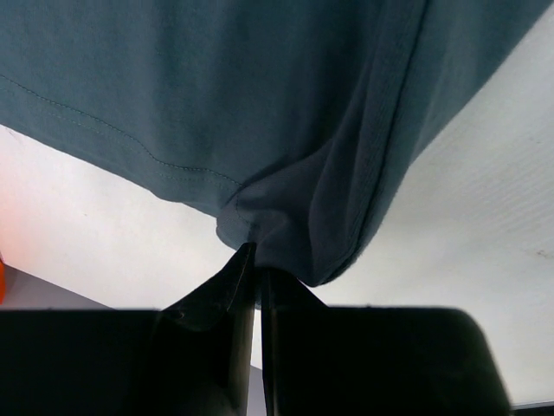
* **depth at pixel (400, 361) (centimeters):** 3.1
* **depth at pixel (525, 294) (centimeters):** 16.3
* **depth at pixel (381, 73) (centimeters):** 9.5
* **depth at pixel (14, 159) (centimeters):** 18.0
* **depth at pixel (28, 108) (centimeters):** 14.5
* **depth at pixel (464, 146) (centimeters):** 11.5
